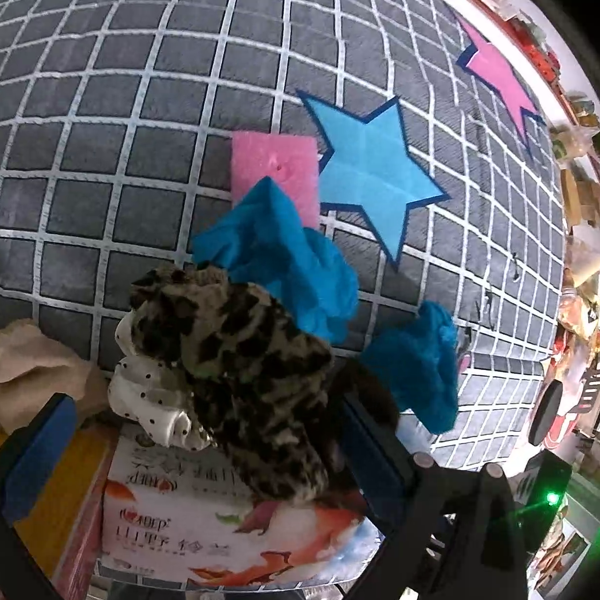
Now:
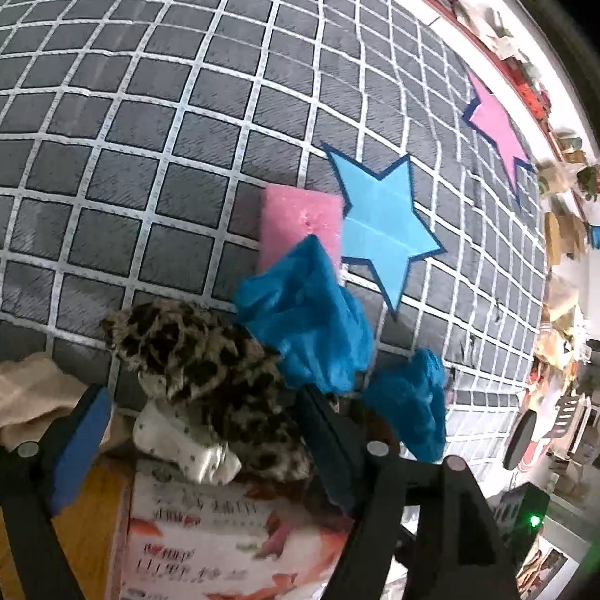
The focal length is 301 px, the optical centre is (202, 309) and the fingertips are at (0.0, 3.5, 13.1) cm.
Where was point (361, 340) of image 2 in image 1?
[337, 287]
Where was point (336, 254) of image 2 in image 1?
[312, 199]
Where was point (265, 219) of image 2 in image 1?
[233, 168]
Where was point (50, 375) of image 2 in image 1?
[32, 339]
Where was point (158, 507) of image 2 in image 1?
[135, 470]
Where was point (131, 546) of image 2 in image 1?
[107, 511]
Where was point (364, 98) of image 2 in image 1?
[341, 44]
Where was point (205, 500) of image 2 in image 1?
[187, 465]
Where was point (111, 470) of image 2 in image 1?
[97, 434]
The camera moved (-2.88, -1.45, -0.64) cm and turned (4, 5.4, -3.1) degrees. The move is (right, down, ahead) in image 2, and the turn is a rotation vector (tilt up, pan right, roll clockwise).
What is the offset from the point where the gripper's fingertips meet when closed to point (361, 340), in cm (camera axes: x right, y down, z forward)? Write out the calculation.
Same point in image 1: (337, 287)
Lens distortion: too large to triangulate
Estimated depth ≈ 13.0 cm
Right of the camera ≈ 7.7 cm
Down from the camera ≈ 1.5 cm
From the fingertips = (right, down, depth) − fingertips = (7.7, 1.5, 13.0) − (0.0, 3.5, 13.1) = (7.7, -2.0, -0.1) cm
Between the fingers? no
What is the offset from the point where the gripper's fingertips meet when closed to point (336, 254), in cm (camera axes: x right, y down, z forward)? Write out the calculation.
Same point in image 1: (312, 199)
Lens distortion: large, but it mostly cancels out here
With the camera's turn undone = (312, 199) rotated by (-4, -5.4, 3.1) degrees = (284, 230)
Disparity in x = 284 − 336 = -52 px
Pixels from centre = 284 − 202 = 82 px
Depth = (focal length × move right − pixels from centre × move ahead) ÷ disparity = (301 × (-2.88) − 82 × (-0.64)) ÷ (-52) = (-866.88 − (-52.48)) ÷ (-52) = -814.4 ÷ (-52) = 15.7 cm
Right of the camera ≈ 7.7 cm
Down from the camera ≈ -3.1 cm
From the fingertips = (right, down, depth) − fingertips = (7.7, -3.1, 15.7) − (0.0, 3.5, 13.1) = (7.7, -6.6, 2.6) cm
Between the fingers? no
